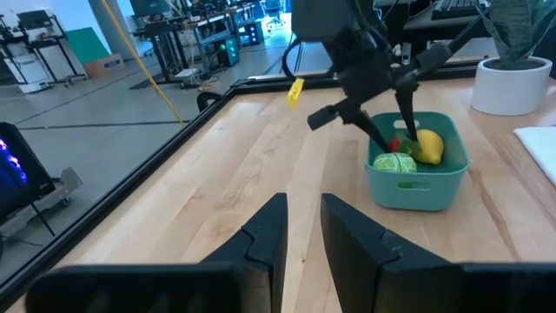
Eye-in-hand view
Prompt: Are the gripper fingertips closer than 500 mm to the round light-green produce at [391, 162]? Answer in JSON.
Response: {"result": true}

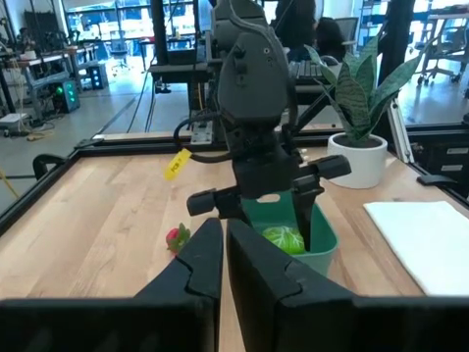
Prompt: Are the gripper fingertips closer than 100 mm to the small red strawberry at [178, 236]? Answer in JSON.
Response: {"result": false}

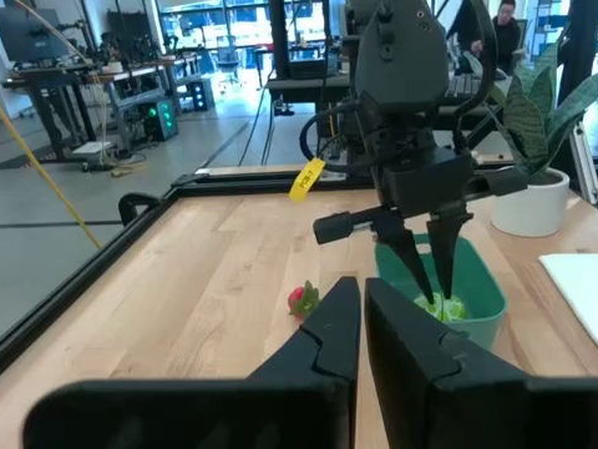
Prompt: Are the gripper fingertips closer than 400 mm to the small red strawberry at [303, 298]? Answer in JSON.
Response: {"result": true}

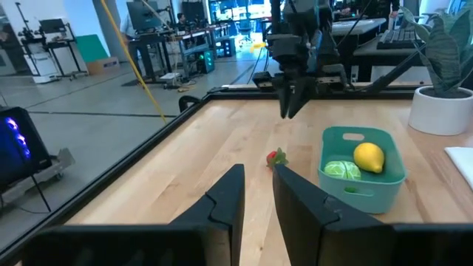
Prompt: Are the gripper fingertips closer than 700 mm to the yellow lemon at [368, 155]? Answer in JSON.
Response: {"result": true}

